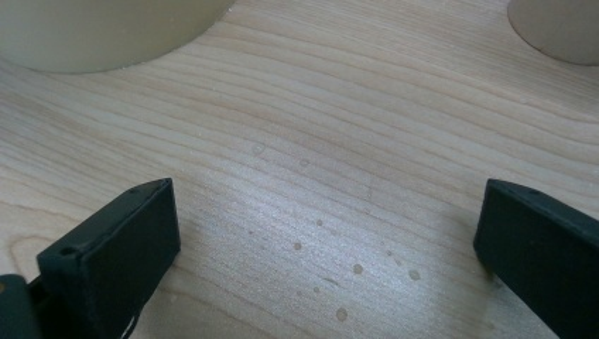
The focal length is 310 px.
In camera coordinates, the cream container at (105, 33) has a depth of 119 mm.
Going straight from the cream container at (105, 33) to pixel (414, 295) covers 145 mm.
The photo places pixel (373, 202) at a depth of 104 mm.
